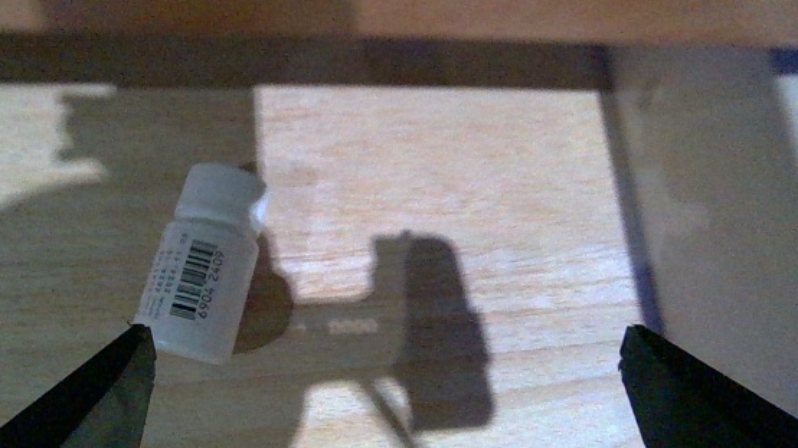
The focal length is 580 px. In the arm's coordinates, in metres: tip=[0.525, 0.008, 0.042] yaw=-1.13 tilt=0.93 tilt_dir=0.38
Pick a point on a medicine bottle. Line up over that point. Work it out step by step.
Medicine bottle: pixel (205, 277)
Spot straight below the gripper: (333, 399)
Gap right in the picture ≈ -0.039 m
Gap up in the picture ≈ 0.028 m
Picture right, in the arm's axes = (cos(yaw), sin(yaw)) = (cos(-1.13), sin(-1.13)) = (0.427, -0.904)
Picture up, in the arm's axes = (-sin(yaw), cos(yaw)) = (0.904, 0.427)
Move = gap right × picture right + gap up × picture up = -0.039 × (0.427, -0.904) + 0.028 × (0.904, 0.427) = (0.009, 0.047) m
New position = tip + move = (0.525, 0.008) + (0.009, 0.047) = (0.534, 0.055) m
Length of the move = √(0.009² + 0.047²) = 0.048 m
Lined up already (within 0.02 m)? 0.048 ≥ 0.02, so no
